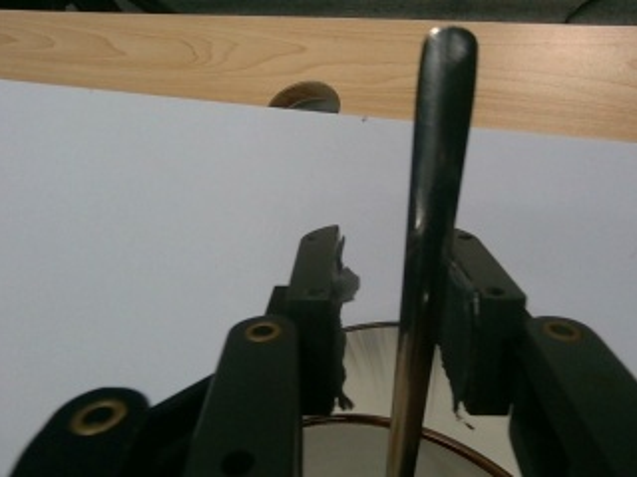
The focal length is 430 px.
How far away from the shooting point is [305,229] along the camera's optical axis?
21.4 cm

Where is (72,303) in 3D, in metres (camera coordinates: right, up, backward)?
(-0.128, -0.034, -0.236)

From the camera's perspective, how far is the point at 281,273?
208mm

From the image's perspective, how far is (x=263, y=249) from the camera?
217 millimetres

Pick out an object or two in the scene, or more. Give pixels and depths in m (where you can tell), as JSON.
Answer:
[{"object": "dark metal spoon", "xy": [430, 229]}, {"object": "wooden strip", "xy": [126, 50], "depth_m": 0.357}]

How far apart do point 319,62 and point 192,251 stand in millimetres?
154

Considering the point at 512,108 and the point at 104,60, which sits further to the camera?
the point at 104,60

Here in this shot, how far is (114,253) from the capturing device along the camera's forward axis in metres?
0.242

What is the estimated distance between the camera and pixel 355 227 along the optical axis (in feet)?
0.679

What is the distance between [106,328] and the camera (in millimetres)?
224

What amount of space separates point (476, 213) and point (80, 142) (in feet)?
0.821

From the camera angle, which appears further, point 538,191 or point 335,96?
point 335,96

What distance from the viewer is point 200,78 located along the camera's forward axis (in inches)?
12.50

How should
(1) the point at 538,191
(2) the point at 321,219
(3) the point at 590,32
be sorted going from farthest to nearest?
1. (3) the point at 590,32
2. (2) the point at 321,219
3. (1) the point at 538,191

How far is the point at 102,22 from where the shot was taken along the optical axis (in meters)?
0.385

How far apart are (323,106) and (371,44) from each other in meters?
0.056

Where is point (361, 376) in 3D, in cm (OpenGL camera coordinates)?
(1.5, -4.8, -15.0)
